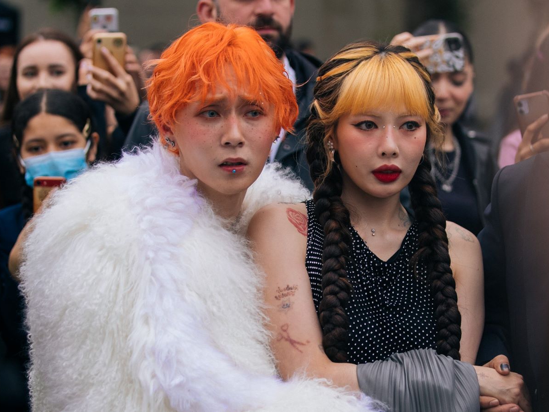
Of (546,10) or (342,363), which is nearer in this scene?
(342,363)

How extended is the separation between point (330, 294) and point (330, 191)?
0.38 m

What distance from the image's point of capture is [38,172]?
3.40 metres

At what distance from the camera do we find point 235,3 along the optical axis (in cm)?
343

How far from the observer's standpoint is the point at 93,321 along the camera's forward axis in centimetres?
213

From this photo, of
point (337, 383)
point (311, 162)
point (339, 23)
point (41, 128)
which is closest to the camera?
point (337, 383)

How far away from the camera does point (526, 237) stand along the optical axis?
252 centimetres

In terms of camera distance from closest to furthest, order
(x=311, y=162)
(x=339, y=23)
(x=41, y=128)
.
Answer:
(x=311, y=162), (x=41, y=128), (x=339, y=23)

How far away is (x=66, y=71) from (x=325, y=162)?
2.34 m

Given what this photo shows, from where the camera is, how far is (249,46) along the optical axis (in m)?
2.26

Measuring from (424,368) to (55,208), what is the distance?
1275 mm

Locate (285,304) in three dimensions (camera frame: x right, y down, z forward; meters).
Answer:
(0.04, 0.31, 2.23)

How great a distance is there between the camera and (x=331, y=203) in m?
2.42

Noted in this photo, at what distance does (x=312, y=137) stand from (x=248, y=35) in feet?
1.43

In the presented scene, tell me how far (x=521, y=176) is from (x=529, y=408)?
83cm

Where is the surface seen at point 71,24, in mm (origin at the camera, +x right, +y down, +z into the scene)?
(-2357, -2099, 8399)

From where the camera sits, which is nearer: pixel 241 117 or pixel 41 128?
pixel 241 117

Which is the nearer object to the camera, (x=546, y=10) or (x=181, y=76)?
(x=181, y=76)

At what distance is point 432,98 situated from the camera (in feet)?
7.94

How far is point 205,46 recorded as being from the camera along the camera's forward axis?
7.29 ft

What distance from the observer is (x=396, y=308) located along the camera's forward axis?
2.32 m

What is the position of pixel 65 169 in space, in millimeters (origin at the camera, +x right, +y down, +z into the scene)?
(-987, -171, 3424)

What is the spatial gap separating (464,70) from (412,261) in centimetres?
202
